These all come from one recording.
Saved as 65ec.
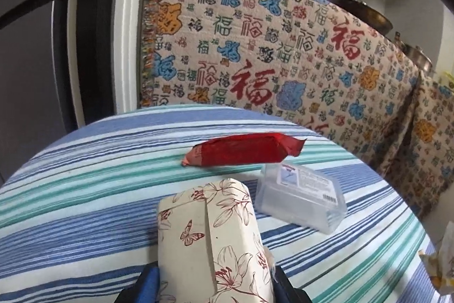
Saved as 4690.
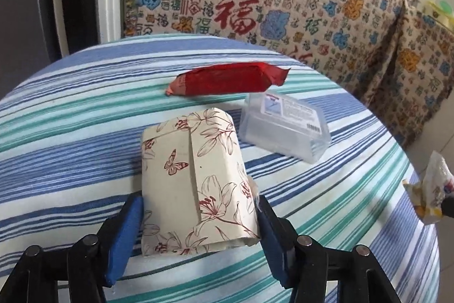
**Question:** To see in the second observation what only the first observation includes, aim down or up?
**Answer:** up

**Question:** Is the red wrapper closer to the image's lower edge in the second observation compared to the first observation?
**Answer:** no

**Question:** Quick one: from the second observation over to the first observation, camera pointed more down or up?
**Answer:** up

